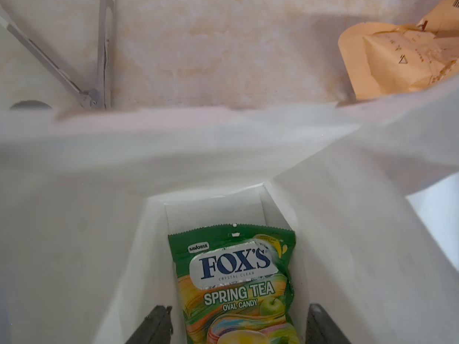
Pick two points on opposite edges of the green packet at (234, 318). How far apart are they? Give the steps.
Actual size: about 10.3 cm
Opposite edges: (185, 324), (287, 312)
Apparent size = sqrt((287 - 185)^2 + (324 - 312)^2) = 103 px
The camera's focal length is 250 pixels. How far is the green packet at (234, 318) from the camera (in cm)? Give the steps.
Distance = focal length * actual size / apparent size = 250 * 10.3 / 103 = 25.0 cm
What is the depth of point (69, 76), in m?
0.29
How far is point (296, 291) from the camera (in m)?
0.25
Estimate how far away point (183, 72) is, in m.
0.31
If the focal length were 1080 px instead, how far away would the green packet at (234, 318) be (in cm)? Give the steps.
Distance = focal length * actual size / apparent size = 1080 * 10.3 / 103 = 108.0 cm
